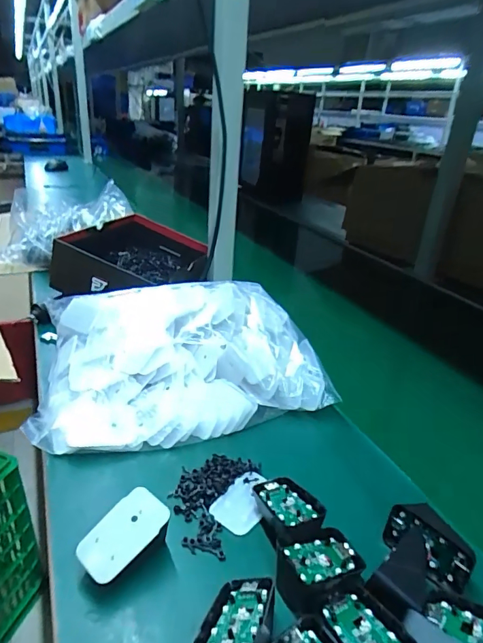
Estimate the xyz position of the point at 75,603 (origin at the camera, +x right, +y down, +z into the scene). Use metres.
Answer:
(-0.125, 0.214, 0.322)

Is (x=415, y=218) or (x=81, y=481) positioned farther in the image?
(x=415, y=218)

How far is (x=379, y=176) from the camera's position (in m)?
1.151

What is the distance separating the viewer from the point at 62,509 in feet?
1.292

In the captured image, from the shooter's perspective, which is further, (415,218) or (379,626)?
(415,218)

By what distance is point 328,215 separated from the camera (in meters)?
1.406

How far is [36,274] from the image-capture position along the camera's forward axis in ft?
2.918

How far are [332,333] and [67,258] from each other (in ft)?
1.869

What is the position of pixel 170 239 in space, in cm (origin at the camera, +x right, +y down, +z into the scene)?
(-14.1, -16.3, 84.4)

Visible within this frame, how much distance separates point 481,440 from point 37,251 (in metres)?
0.872

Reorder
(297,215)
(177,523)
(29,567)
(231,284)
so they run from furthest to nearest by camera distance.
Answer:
(297,215), (29,567), (231,284), (177,523)

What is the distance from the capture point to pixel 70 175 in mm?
1997

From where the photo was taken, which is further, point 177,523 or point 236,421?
point 236,421

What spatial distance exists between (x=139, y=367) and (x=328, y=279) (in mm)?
945

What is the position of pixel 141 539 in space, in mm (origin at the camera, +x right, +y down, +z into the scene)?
(-78, 171, 333)

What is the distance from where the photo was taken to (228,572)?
350 mm

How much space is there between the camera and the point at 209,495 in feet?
1.345

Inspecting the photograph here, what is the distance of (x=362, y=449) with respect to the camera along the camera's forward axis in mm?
490

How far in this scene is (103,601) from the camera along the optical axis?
327 millimetres

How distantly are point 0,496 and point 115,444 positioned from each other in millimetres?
633

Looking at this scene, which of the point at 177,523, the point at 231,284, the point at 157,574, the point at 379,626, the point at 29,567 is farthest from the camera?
the point at 29,567

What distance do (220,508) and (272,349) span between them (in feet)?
0.660

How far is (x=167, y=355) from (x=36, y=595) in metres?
0.881
